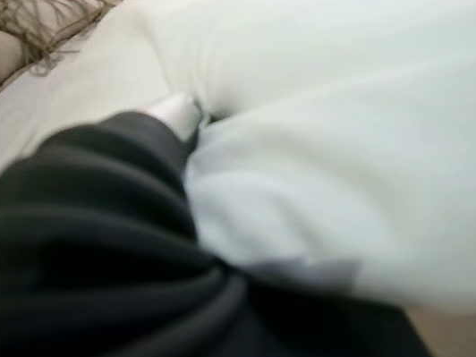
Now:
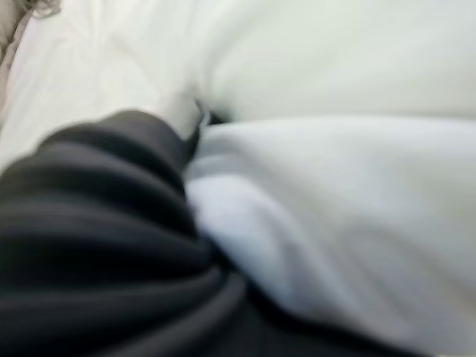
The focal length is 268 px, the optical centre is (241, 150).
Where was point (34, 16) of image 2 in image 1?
[30, 70]
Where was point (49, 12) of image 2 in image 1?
[42, 72]
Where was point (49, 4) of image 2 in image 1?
[48, 64]
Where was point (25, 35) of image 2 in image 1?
[14, 82]
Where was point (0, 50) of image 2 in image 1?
out of view
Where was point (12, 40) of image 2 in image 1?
[1, 85]
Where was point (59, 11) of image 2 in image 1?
[47, 75]
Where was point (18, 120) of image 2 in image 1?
out of view
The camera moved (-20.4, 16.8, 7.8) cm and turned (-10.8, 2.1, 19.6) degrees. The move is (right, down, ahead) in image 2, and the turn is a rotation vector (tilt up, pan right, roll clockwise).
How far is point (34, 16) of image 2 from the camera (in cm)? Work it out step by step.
Match in image 1: (30, 70)
Lens distortion: small
Corrected for the turn = (30, 70) rotated by (10.8, -2.1, -19.6) degrees = (-23, 95)
Shift in y = 95 - 16 = 79 px
Pixels from centre = 95 - 150 = -55 px
Depth = (focal length × move down - pixels from centre × move ahead) / shift = (268 × 16.8 - (-55) × 7.8) / 79 = (4502.4 - (-429)) / 79 = 4931.4 / 79 = 62.4 cm
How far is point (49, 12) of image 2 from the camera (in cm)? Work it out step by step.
Match in image 1: (42, 72)
Lens distortion: small
Corrected for the turn = (42, 72) rotated by (10.8, -2.1, -19.6) degrees = (-9, 93)
Shift in y = 93 - 12 = 81 px
Pixels from centre = 93 - 150 = -57 px
Depth = (focal length × move down - pixels from centre × move ahead) / shift = (268 × 16.8 - (-57) × 7.8) / 81 = (4502.4 - (-444.6)) / 81 = 4947 / 81 = 61.1 cm
